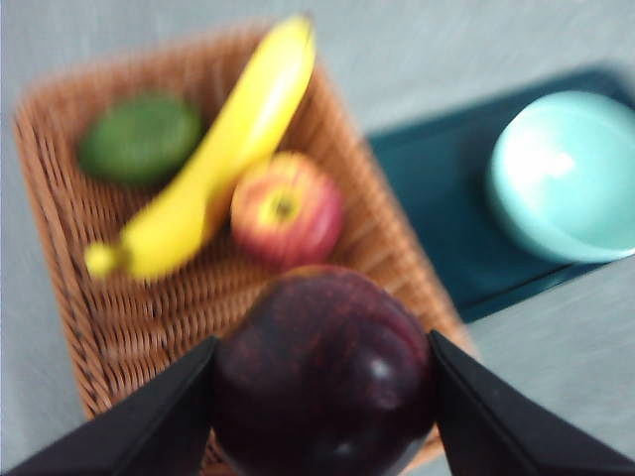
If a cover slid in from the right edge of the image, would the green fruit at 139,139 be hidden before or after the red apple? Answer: After.
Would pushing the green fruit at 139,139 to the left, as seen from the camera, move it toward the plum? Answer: No.
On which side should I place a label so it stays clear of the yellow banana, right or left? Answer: Right.
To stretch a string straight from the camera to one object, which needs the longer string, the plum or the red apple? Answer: The red apple.
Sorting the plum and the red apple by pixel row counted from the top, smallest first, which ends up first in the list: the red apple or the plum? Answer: The red apple.
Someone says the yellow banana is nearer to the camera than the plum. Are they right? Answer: No.
